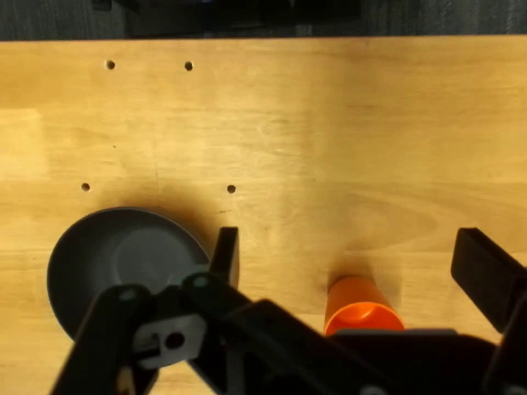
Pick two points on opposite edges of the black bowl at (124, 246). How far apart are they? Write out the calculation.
Actual span ≈ 14.2 cm
Edges: (48, 293), (179, 226)
Span in pixels = √((179 - 48)² + (293 - 226)²) = 147 px
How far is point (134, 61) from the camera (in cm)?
40.8
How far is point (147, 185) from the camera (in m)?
0.434
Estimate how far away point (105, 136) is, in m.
0.425
